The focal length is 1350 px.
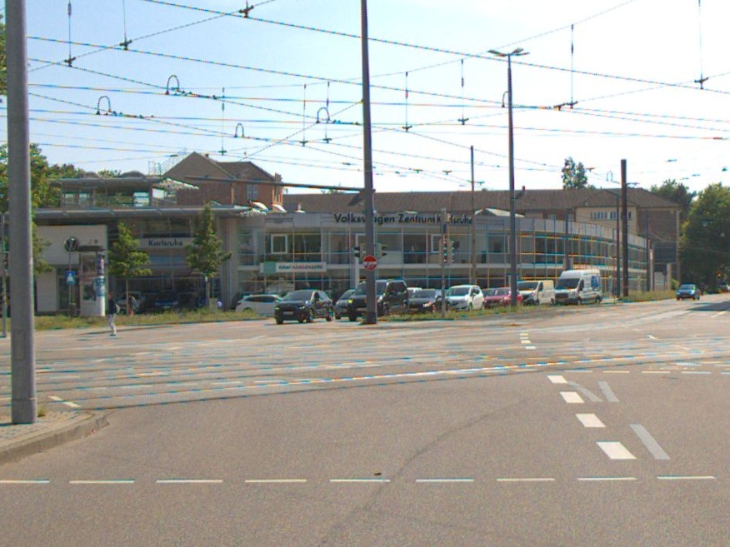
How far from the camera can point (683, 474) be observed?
37.4ft

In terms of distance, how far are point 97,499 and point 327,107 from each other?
1127 inches

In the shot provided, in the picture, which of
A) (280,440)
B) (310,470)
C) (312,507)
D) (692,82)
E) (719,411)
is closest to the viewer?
(312,507)

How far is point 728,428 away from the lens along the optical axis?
49.3ft

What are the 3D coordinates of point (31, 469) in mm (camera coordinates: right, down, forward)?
(-2857, 1618, 11848)

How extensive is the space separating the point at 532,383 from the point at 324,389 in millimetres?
3264

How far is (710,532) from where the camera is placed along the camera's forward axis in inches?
337

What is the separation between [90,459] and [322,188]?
145 feet

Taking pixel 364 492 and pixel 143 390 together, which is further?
pixel 143 390

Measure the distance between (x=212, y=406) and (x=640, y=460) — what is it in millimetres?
7040

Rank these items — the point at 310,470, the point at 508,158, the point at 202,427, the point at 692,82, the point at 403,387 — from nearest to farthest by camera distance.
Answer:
the point at 310,470
the point at 202,427
the point at 403,387
the point at 692,82
the point at 508,158

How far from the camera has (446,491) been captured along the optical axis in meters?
10.5

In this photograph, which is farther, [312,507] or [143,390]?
[143,390]

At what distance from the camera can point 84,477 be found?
1141 cm

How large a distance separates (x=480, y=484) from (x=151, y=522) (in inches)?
114

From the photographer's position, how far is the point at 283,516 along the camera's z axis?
9304 mm

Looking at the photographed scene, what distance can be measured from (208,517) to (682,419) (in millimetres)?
8410

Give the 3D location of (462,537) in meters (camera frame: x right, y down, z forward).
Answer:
(0.62, 1.61, 8.54)

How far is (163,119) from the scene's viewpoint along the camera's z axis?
103 ft

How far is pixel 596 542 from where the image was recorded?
8.35 metres

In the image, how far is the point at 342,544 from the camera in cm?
823

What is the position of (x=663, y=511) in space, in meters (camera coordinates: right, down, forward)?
(2.11, 1.61, 9.37)

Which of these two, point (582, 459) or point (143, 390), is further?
point (143, 390)
